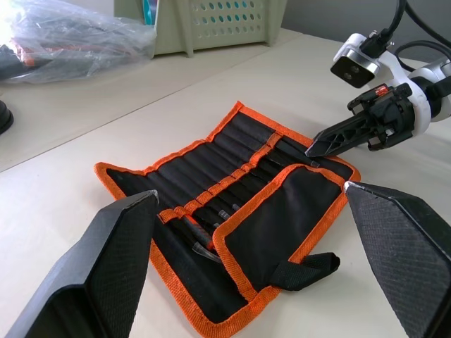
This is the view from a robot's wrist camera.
The actual length of the black strap at (290, 276) is close to 5cm.
A straight line from the black strap at (290, 276) to the tool roll at (248, 204) would be 7cm long.
The depth of the black strap at (290, 276) is 20cm.
The real-world width of the black strap at (290, 276) is close to 2cm.
